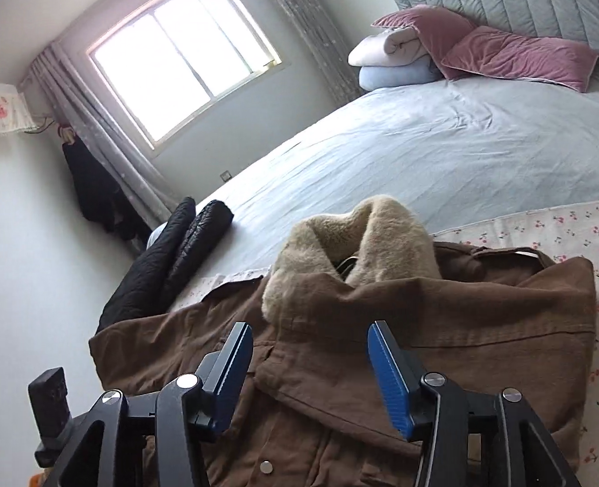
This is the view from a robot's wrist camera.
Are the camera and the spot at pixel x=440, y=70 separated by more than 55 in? no
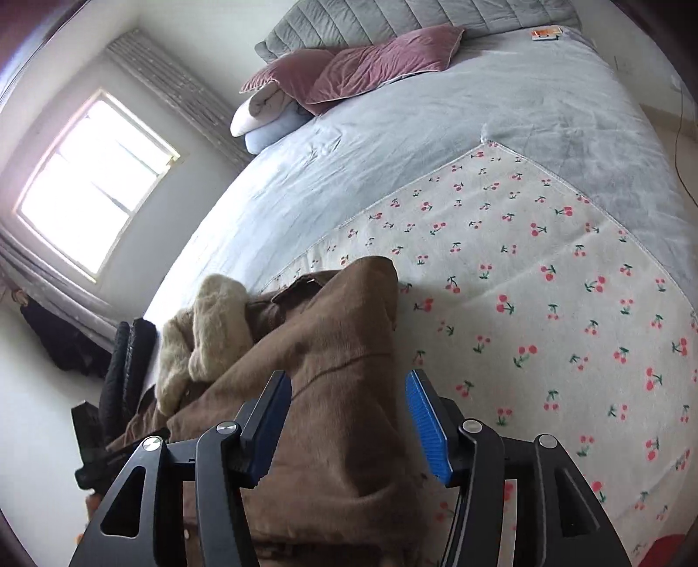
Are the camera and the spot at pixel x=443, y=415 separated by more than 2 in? yes
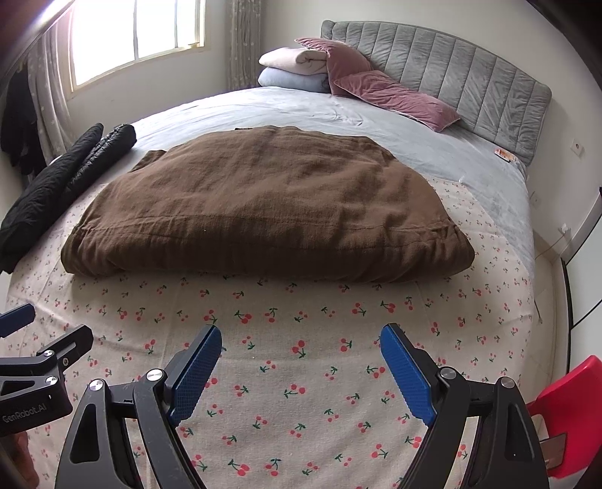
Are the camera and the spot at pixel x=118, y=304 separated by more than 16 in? no
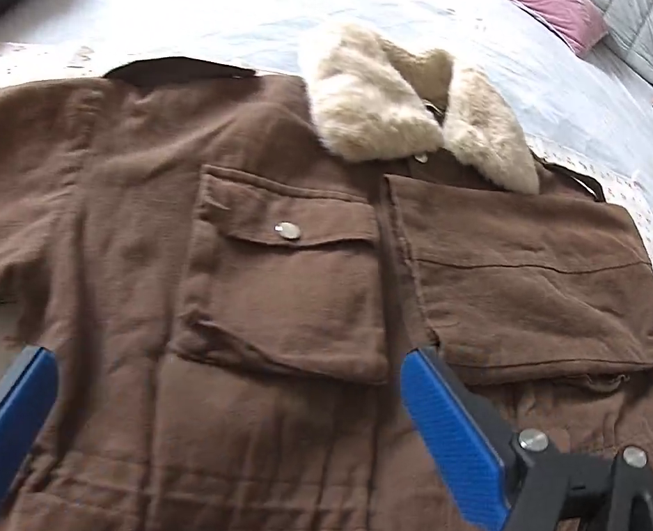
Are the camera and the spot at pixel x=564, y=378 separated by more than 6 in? yes
